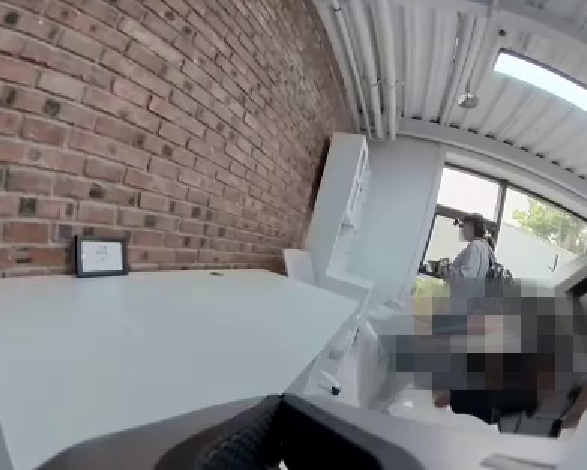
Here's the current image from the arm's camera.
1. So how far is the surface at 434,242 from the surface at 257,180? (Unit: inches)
It's about 112.1 in.
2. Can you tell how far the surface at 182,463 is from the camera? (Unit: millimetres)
38 mm.
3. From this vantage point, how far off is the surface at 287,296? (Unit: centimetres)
That's 87.1 cm.
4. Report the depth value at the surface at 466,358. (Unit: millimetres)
112 mm or so.
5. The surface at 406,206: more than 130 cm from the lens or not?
Yes
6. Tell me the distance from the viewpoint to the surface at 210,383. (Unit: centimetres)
Maybe 26.4 cm.
